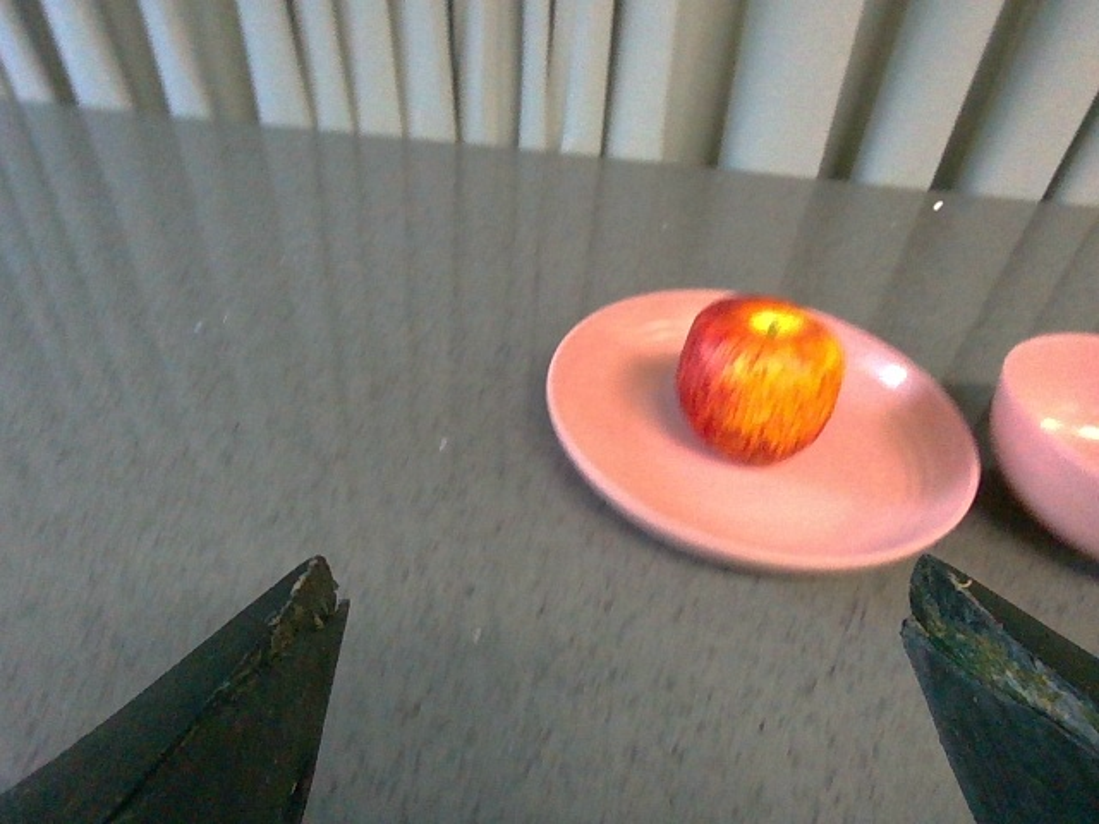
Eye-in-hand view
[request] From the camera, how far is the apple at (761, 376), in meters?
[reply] Measured from the camera, the apple at (761, 376) is 0.275 meters away.
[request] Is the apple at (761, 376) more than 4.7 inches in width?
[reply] no
